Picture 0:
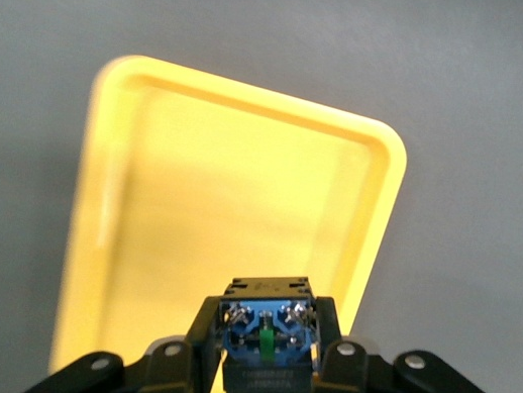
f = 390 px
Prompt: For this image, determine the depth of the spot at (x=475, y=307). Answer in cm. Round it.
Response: About 39 cm.

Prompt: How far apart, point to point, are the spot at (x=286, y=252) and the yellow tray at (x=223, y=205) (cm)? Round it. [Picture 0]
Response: About 8 cm.

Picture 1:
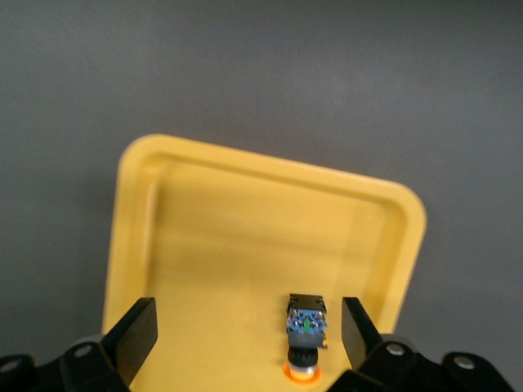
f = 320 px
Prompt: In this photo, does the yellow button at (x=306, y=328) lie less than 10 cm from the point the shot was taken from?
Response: No.

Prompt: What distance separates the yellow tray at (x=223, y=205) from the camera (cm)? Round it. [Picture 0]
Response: About 37 cm.

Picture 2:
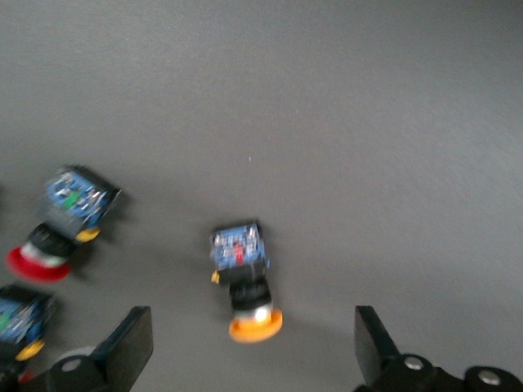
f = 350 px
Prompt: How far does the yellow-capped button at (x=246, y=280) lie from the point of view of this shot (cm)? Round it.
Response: About 24 cm.

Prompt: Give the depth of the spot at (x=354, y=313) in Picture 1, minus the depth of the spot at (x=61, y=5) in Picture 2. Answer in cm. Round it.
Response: -11 cm.

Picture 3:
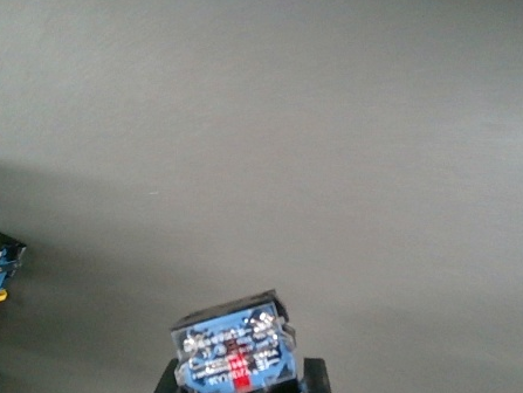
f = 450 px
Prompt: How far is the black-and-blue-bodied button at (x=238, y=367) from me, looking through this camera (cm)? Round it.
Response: About 14 cm.

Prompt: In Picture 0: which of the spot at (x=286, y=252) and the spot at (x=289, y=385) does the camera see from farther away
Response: The spot at (x=286, y=252).

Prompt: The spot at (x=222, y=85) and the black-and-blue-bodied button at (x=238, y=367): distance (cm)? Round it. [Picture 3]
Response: About 20 cm.

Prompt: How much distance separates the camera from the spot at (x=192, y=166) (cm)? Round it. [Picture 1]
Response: About 30 cm.

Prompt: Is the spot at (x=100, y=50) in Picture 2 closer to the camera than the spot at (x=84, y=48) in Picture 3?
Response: Yes.

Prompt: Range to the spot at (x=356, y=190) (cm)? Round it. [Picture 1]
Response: About 27 cm.

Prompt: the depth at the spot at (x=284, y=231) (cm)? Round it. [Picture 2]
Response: About 26 cm.

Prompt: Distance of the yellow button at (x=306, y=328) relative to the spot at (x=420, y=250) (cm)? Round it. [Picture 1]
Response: About 13 cm.

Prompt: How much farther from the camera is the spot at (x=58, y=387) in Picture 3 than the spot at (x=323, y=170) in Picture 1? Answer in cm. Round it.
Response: 5 cm.

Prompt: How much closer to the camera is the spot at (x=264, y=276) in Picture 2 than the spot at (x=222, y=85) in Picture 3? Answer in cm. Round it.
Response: 5 cm.

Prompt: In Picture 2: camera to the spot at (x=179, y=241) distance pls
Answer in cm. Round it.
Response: About 26 cm.

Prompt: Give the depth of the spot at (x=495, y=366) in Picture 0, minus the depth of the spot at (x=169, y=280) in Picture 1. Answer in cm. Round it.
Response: 9 cm.

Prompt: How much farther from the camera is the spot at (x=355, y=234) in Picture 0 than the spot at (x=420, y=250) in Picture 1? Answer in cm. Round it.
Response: 7 cm.

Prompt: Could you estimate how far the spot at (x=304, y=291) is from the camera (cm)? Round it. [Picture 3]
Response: About 30 cm.

